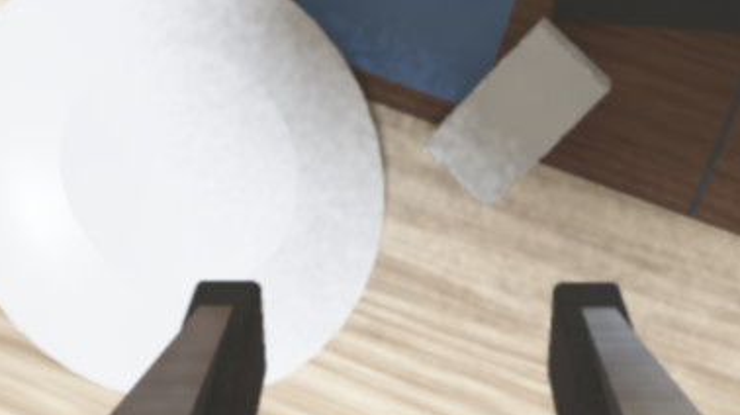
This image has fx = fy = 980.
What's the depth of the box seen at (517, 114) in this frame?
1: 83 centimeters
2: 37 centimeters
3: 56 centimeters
2
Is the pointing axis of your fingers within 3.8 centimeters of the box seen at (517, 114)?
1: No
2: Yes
1
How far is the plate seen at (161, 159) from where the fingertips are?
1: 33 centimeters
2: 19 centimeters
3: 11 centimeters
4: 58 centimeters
1
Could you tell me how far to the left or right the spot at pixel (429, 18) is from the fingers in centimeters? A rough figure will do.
right: 1 centimeter
